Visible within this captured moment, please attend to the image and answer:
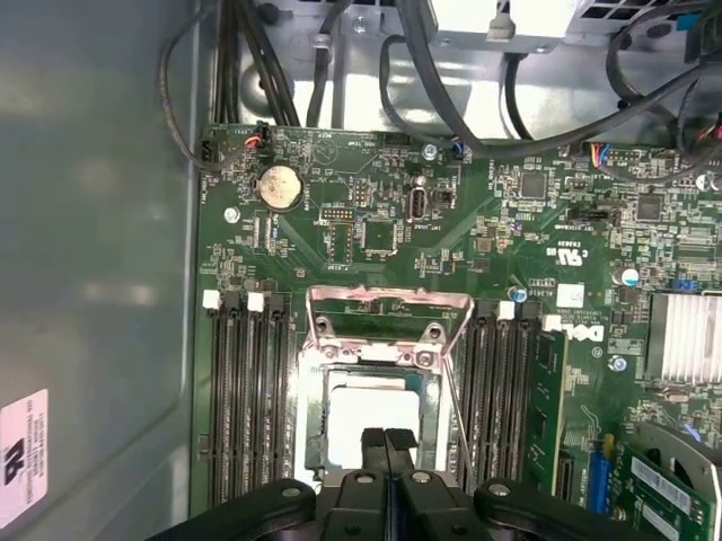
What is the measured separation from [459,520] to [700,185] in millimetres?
219

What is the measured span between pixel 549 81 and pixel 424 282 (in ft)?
0.404

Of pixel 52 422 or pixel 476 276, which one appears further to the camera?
pixel 476 276

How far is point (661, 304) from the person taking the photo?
21.5 centimetres

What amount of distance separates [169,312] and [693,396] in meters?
0.259

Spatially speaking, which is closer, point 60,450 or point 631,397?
point 60,450

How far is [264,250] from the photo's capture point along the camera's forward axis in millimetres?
221

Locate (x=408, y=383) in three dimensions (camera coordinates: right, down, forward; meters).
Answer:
(0.024, 0.052, 0.219)

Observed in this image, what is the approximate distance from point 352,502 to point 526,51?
143 mm

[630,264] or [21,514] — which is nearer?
[21,514]

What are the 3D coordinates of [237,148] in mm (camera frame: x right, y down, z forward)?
(-54, -58, 200)

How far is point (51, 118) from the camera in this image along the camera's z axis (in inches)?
4.54

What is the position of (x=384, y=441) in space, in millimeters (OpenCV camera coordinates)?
(8, 52, 141)

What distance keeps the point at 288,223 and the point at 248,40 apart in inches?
3.77

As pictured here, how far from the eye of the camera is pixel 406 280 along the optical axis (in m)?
0.221

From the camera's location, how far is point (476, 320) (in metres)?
0.219

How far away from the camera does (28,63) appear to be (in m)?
0.106

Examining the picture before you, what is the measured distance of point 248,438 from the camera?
22.3 cm

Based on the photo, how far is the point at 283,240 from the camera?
220mm

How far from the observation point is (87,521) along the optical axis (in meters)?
0.143

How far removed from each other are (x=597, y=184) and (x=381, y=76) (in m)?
0.121
